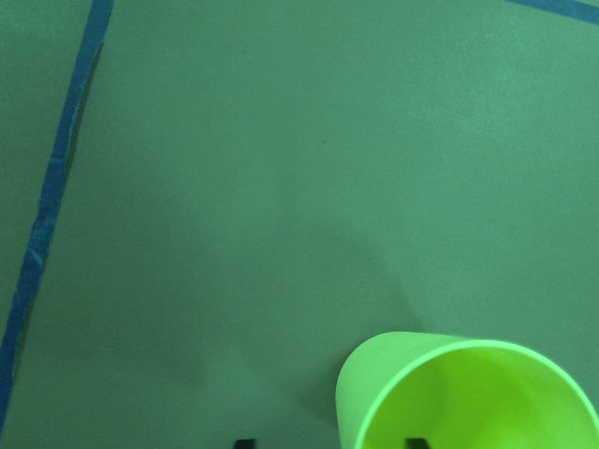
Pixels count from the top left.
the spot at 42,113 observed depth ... 20 centimetres
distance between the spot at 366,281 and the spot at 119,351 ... 12 centimetres
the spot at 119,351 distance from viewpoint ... 19 centimetres
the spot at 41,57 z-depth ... 20 centimetres
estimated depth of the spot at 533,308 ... 21 centimetres
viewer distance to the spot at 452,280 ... 21 centimetres
